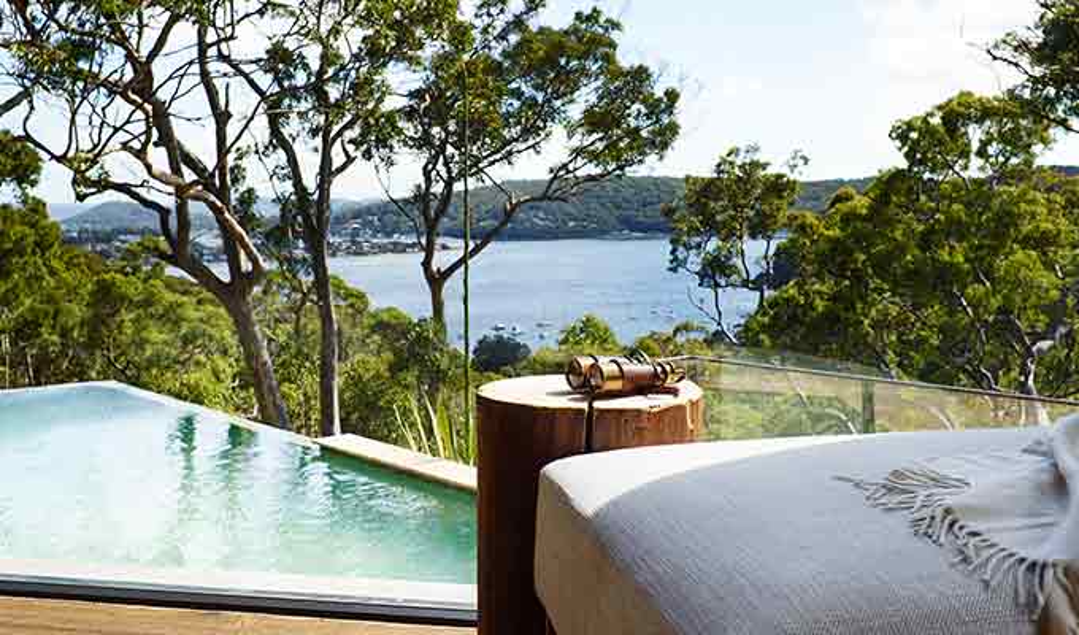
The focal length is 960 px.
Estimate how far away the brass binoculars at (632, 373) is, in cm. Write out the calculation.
Opposite edges: (565, 375), (686, 375)
Real size ≈ 20.0 cm
Apparent size = 686 - 565 = 121 px
Depth = focal length · real size / apparent size = 960 · 20.0 / 121 = 158.7 cm
